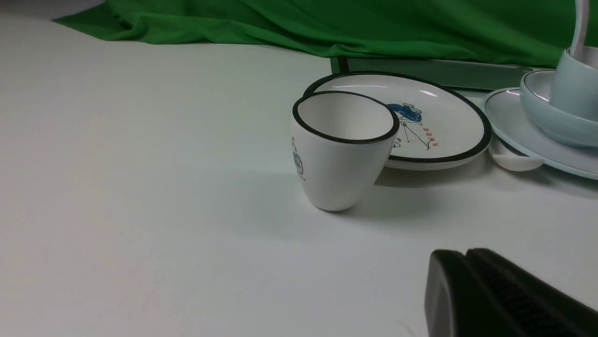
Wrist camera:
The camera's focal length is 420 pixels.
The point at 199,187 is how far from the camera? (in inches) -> Around 13.5 inches
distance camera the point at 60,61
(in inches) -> Around 20.3 inches
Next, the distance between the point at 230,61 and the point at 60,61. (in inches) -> Around 8.0 inches
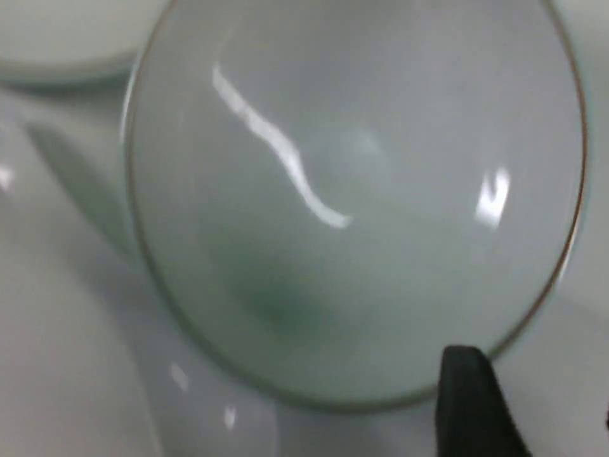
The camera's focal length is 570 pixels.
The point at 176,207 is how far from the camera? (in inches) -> Around 7.9 inches
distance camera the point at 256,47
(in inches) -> Around 7.8 inches
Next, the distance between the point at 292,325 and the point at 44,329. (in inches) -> Around 3.4 inches
